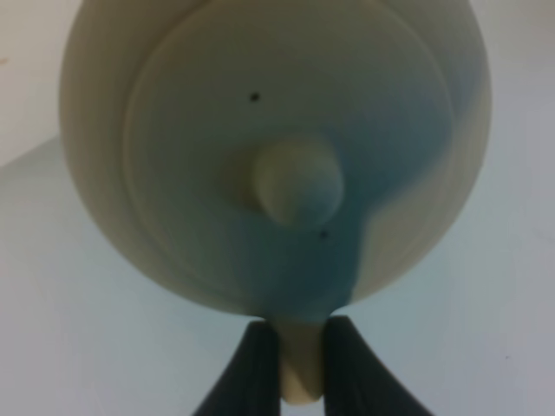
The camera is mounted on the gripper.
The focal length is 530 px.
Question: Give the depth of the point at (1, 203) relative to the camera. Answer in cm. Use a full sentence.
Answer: The camera sees the point at (1, 203) at a depth of 48.6 cm.

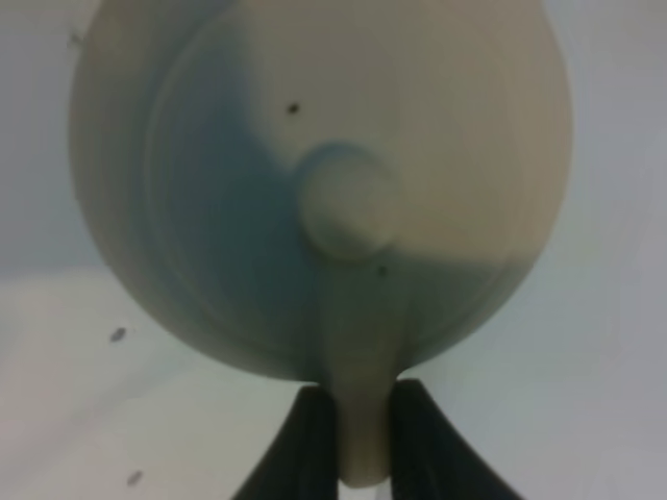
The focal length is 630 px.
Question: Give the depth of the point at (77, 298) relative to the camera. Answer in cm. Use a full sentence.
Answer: The camera sees the point at (77, 298) at a depth of 21.2 cm.

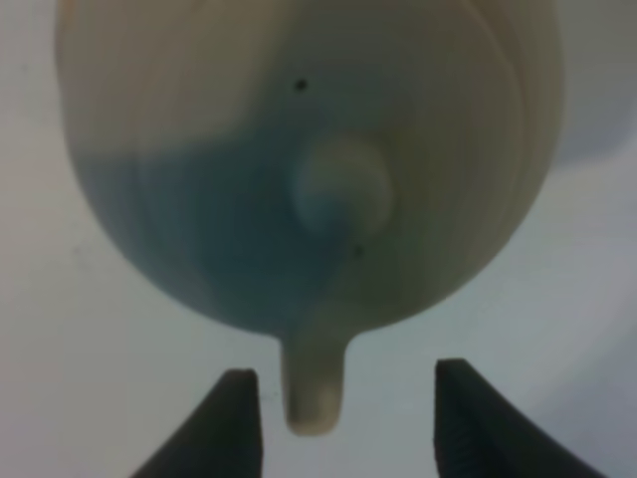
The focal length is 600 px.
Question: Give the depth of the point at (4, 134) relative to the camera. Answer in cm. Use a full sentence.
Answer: The camera sees the point at (4, 134) at a depth of 15.6 cm.

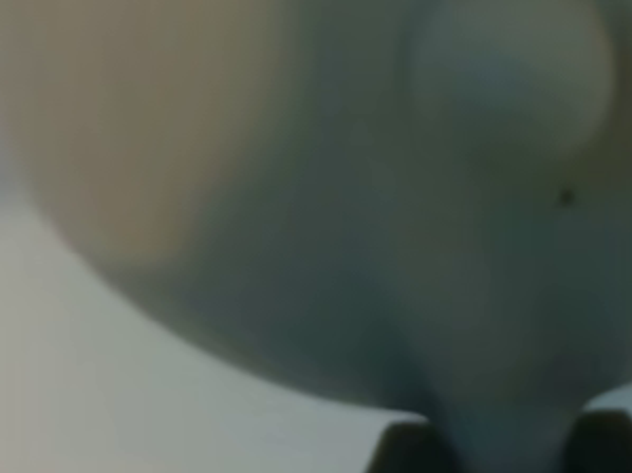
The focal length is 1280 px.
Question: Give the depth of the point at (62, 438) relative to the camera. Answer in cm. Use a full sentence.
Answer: The camera sees the point at (62, 438) at a depth of 22.4 cm.

